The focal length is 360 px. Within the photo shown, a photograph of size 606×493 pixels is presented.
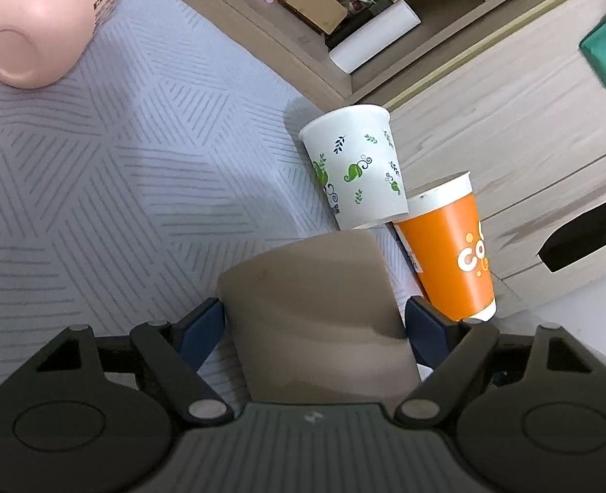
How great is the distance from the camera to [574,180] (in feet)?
2.06

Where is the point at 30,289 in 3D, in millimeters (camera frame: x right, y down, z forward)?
(-105, 19, 110)

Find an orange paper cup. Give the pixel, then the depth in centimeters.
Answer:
[450, 255], 29.1 centimeters

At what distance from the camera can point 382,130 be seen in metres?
0.24

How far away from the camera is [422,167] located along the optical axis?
656mm

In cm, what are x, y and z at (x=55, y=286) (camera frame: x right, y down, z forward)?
(-9.7, 1.8, 11.8)

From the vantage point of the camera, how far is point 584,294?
1077mm

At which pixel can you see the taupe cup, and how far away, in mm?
(316, 304), 127 mm

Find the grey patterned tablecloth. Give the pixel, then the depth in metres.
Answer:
(64, 192), 0.132 metres

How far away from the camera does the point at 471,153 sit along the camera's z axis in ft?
2.00

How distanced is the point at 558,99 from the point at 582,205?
1.180 feet

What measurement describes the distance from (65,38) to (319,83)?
1.664 ft

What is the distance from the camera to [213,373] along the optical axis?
0.506ft

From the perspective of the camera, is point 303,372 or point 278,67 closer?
point 303,372

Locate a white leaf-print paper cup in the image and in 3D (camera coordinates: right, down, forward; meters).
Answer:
[355, 172], at (0.035, -0.049, 0.238)

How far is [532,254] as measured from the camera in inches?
34.80

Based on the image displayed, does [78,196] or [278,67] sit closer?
[78,196]

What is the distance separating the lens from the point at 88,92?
153mm

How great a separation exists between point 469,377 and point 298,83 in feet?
1.90

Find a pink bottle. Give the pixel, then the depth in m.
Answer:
(59, 2), 0.098 m

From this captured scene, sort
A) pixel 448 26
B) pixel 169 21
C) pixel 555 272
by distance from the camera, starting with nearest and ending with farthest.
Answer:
pixel 169 21, pixel 448 26, pixel 555 272

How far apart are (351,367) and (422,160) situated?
1.944 feet
